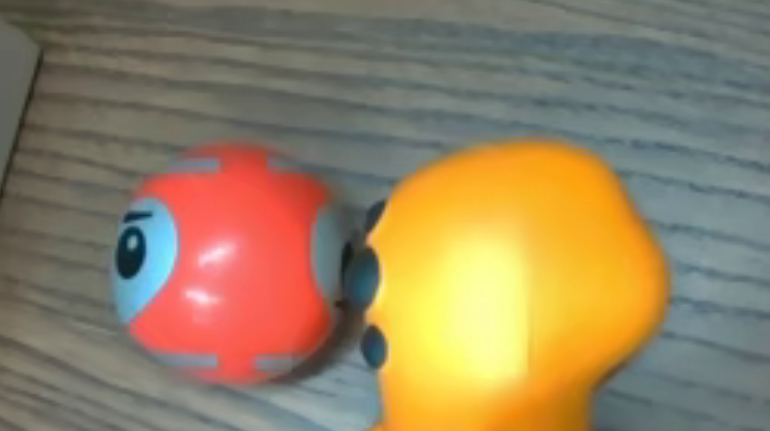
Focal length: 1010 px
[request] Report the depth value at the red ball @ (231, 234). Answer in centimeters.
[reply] The red ball @ (231, 234) sits about 22.5 cm away.
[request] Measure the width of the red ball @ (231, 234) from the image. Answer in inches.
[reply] 2.1 in or so.
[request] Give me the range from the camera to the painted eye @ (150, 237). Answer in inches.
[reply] It's roughly 8.9 in from the lens.
